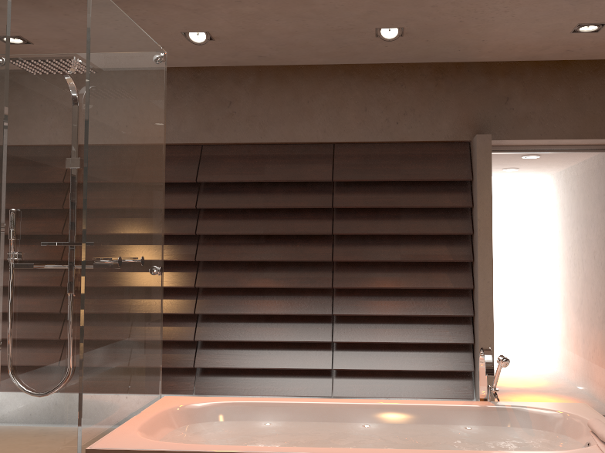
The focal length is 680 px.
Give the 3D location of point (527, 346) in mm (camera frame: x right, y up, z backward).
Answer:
(1658, -884, -4994)

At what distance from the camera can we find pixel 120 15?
283 centimetres

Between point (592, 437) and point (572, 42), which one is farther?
point (572, 42)

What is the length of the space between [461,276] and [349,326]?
86cm

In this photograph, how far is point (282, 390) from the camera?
191 inches

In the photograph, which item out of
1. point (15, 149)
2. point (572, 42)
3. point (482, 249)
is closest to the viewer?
point (15, 149)

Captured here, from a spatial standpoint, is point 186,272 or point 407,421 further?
point 186,272

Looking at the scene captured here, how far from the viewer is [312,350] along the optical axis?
192 inches

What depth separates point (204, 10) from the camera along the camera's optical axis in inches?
145

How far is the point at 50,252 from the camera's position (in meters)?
3.46

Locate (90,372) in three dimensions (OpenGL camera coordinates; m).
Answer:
(-0.78, -0.54, -2.56)

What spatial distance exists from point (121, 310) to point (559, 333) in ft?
11.2

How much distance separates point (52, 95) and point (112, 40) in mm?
895

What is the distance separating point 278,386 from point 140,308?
2005 mm

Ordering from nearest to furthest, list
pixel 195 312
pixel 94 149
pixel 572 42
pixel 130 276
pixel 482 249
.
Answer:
pixel 94 149 < pixel 130 276 < pixel 572 42 < pixel 482 249 < pixel 195 312

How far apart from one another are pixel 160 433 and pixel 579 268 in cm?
339

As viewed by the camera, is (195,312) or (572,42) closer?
(572,42)

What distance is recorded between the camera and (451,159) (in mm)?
4835

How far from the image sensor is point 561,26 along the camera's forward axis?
3.85 m

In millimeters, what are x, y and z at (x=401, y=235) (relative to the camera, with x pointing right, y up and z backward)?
(709, -63, -4866)

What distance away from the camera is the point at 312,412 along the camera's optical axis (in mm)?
3197

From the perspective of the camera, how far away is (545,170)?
16.5ft

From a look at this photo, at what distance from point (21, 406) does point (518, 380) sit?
3.36m
